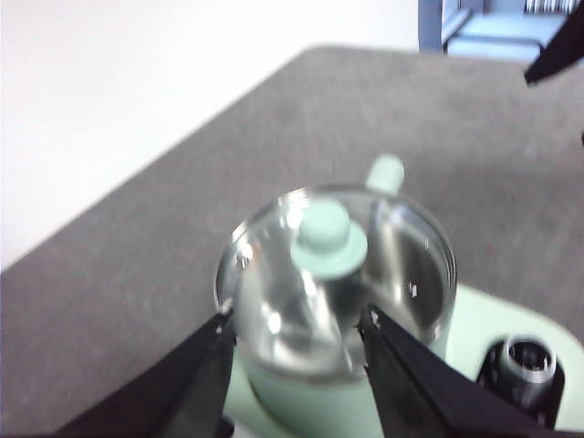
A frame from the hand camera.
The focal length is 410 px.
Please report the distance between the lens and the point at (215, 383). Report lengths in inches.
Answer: 4.0 in
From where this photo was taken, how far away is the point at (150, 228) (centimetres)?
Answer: 56.7 cm
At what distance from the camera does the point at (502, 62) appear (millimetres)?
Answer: 747 mm
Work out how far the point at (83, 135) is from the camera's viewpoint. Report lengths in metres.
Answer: 0.596 m
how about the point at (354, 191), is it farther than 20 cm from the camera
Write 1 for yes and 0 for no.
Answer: 1
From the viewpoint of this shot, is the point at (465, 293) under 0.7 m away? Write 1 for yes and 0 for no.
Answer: 1
